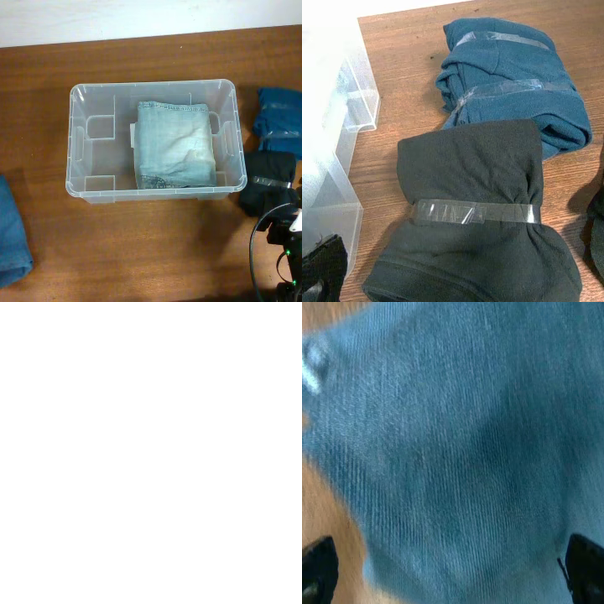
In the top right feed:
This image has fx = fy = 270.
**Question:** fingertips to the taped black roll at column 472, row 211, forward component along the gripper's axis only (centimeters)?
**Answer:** 8.6

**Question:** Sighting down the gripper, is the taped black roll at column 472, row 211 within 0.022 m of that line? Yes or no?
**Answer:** No

